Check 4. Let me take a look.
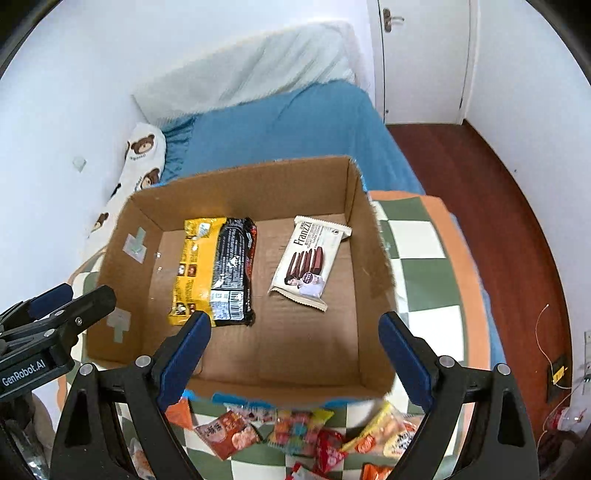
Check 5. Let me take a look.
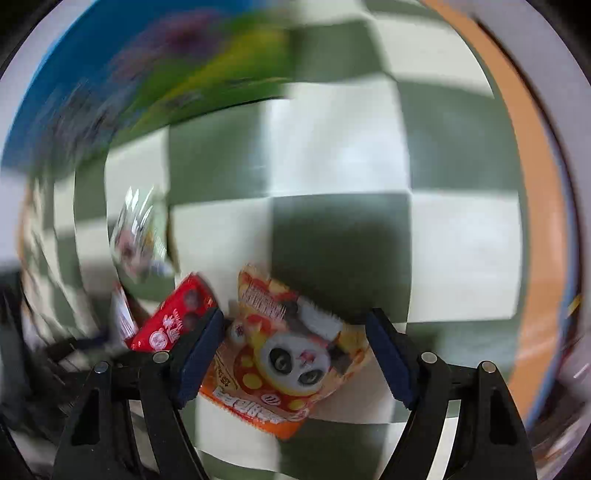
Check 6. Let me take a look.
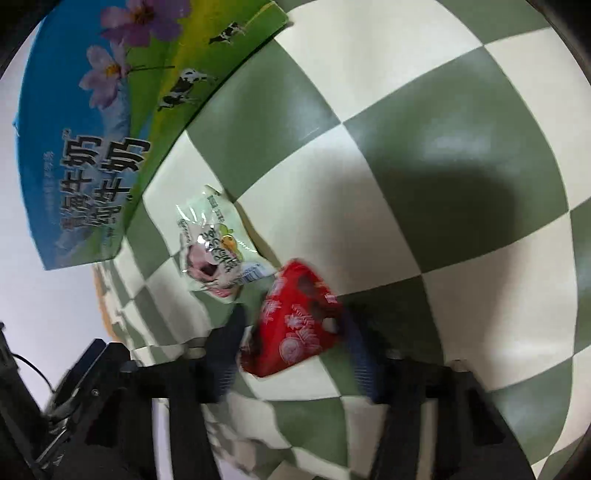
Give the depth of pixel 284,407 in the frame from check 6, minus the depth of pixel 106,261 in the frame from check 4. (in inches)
-2.9 in

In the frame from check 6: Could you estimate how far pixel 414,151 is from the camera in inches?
3.0 in

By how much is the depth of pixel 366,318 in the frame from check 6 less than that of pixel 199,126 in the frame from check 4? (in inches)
43.6 in

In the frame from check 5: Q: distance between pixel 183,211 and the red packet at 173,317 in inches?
2.7 in

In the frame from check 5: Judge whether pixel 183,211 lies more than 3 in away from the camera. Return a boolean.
true

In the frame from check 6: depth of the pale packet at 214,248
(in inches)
5.1 in

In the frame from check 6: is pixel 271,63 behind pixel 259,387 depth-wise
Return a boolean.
false

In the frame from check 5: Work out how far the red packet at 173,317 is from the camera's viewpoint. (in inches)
5.0 in

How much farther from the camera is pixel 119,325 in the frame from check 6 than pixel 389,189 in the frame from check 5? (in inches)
10.5 in

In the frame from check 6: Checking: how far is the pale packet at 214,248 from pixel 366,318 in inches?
3.7 in

